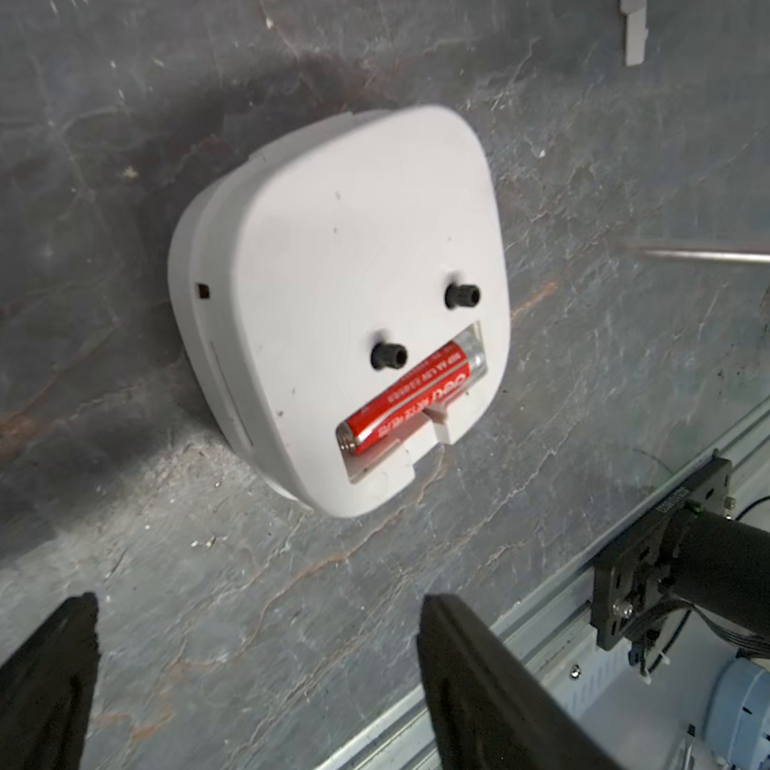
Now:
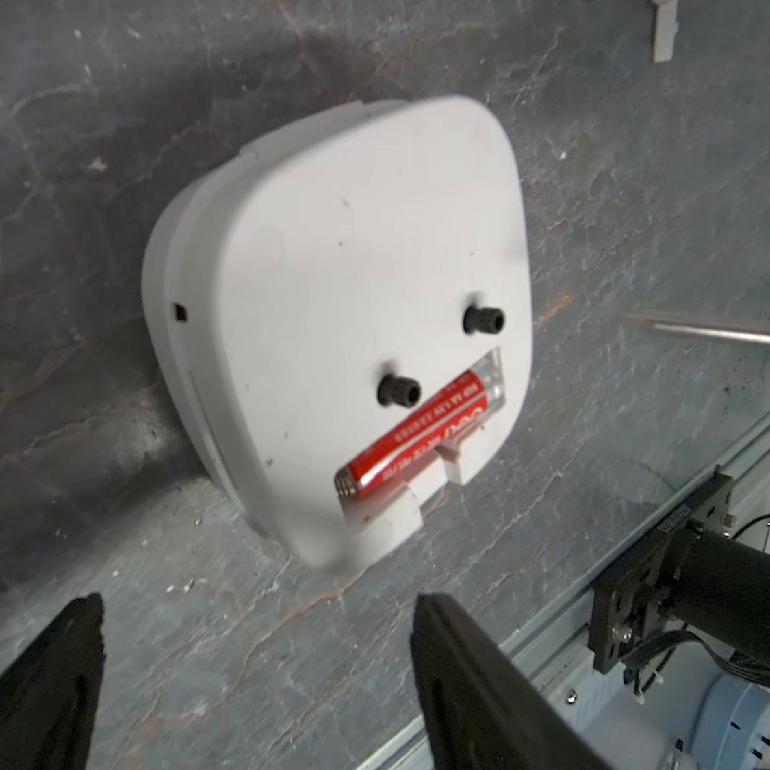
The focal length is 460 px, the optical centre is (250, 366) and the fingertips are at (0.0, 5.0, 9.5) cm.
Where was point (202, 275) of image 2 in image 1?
[222, 257]
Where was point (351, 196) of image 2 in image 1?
[343, 190]
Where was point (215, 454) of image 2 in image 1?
[233, 415]
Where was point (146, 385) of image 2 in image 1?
[172, 361]
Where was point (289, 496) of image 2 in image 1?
[297, 446]
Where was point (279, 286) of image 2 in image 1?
[285, 266]
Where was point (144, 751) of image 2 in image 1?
[173, 692]
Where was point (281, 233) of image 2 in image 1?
[285, 222]
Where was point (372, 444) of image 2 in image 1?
[368, 403]
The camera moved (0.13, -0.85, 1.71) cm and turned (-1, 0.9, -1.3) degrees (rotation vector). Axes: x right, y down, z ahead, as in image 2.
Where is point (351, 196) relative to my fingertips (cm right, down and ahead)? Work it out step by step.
Match in image 1: (343, 190)
Lens distortion: small, but non-square pixels can throw off triangulation
Depth by eye ~ 9.3 cm
Right of the camera ~ 2.0 cm
Down from the camera ~ -3.2 cm
From the fingertips = (right, down, depth) - fingertips = (2.0, -3.2, 9.3) - (0.0, 5.0, 9.5) = (2.0, -8.2, -0.2) cm
Between the fingers? no
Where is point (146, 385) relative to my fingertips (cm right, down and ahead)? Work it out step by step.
Match in image 1: (172, 361)
Lens distortion: small
Without the rotation = (172, 361) rotated by (1, -0.9, 1.3) degrees = (165, 351)
Disparity in y = 351 - 385 = -34 px
Pixels from centre = 351 - 366 = -15 px
Depth = (focal length * move down - pixels from centre * move ahead) / disparity = (460 * (-0.85) - (-15) * 1.71) / (-34) = (-391 - (-25.65)) / (-34) = -365.35 / (-34) = 10.7 cm
Right of the camera = (x - centre x) * depth / focal length = (146 - 250) * 10.7 / 460 = -2.4 cm
Down from the camera = (y - centre y) * depth / focal length = (385 - 366) * 10.7 / 460 = 0.4 cm
From the fingertips = (right, down, depth) - fingertips = (-2.4, 0.4, 10.7) - (0.0, 5.0, 9.5) = (-2.4, -4.6, 1.2) cm
Between the fingers? no
